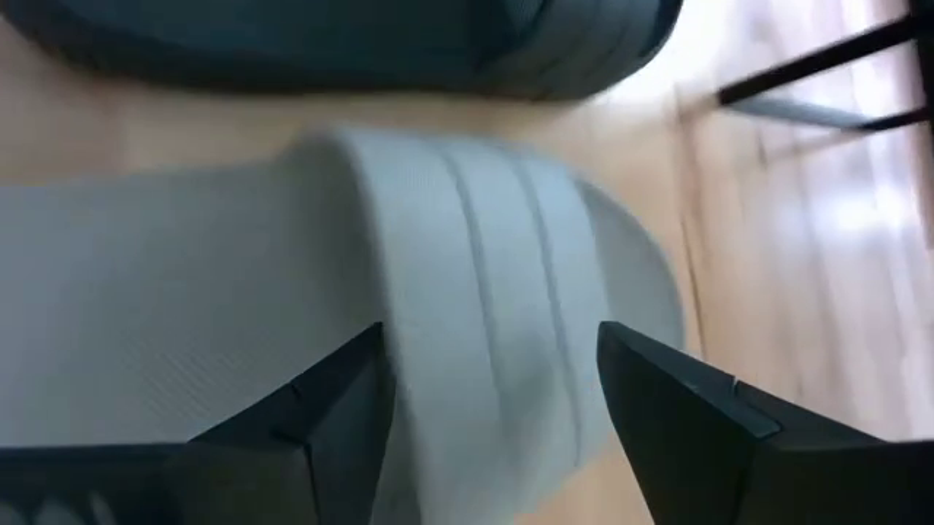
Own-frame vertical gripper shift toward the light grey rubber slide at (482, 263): up
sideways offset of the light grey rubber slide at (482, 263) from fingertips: 0.3 inches left
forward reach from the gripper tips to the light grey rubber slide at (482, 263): 0.4 inches
